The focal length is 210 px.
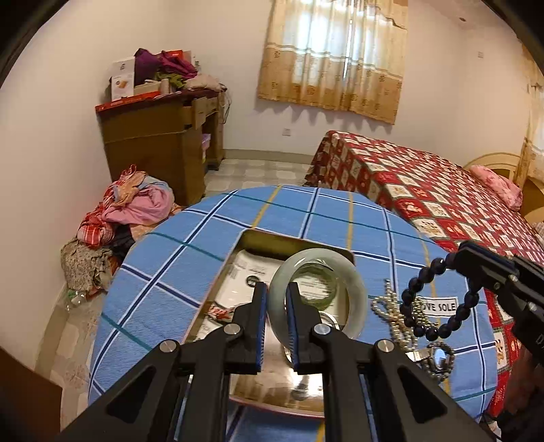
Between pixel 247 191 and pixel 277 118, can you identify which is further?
pixel 277 118

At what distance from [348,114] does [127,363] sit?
2.400 meters

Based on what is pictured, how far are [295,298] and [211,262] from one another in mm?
193

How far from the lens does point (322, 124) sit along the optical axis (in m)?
1.952

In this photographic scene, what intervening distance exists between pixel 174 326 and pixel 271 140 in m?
2.183

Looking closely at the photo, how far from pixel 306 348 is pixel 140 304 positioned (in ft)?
0.704

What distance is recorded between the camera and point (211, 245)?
0.954 feet

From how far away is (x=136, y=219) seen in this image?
0.883 metres

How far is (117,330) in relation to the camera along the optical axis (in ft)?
0.543

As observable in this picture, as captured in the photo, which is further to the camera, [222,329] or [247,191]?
[247,191]

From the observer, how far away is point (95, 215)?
811 mm

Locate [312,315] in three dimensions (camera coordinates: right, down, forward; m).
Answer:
(0.017, 0.036, 0.088)

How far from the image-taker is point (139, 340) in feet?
0.543

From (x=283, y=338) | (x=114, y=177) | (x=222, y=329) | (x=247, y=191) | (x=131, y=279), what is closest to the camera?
(x=222, y=329)

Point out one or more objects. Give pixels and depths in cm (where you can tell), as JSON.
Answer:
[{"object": "pale green jade bangle", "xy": [353, 288]}, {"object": "red patterned cover", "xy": [425, 190], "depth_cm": 58.2}, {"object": "wristwatch", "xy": [439, 356]}, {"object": "open gold-rimmed box", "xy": [292, 240], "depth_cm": 26.6}, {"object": "shiny tray", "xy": [272, 380], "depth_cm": 16.5}, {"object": "pearl necklace", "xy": [394, 312]}]

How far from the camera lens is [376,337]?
0.676ft

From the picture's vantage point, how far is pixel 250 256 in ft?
0.941

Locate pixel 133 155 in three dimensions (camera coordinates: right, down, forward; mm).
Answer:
(-811, -455, 945)
